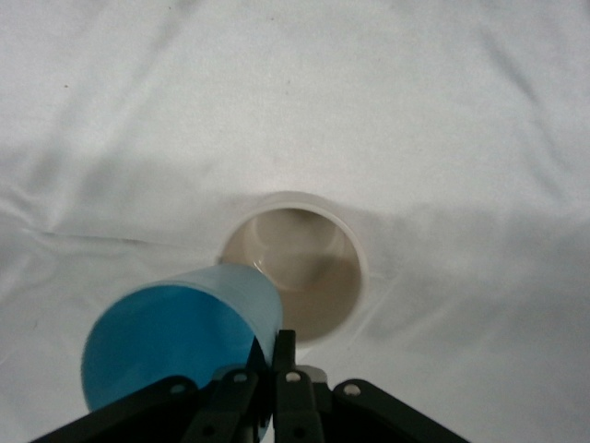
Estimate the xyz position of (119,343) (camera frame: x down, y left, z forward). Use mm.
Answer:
(52, 79, 156)

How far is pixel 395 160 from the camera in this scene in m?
0.282

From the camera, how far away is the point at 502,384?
31.7cm

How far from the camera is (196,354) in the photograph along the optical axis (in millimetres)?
199

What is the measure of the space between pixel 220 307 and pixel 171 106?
6.59 inches

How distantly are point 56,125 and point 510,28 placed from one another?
0.358 m

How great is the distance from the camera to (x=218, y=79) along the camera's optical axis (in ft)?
0.904

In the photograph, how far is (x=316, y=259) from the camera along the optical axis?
0.986 feet

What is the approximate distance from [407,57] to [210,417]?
10.63 inches

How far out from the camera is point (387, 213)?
0.291 metres

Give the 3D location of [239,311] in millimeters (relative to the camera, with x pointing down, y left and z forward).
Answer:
(32, 22, 133)

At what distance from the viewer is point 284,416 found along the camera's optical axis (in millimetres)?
91

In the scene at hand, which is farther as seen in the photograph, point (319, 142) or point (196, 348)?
point (319, 142)

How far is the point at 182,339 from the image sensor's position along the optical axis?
0.195 meters

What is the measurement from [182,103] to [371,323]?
0.240 metres

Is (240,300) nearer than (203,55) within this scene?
Yes

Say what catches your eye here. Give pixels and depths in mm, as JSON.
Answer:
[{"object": "white mug", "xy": [299, 273], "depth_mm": 303}, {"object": "blue cup", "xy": [180, 336], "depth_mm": 194}]

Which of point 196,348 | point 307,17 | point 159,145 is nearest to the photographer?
point 196,348
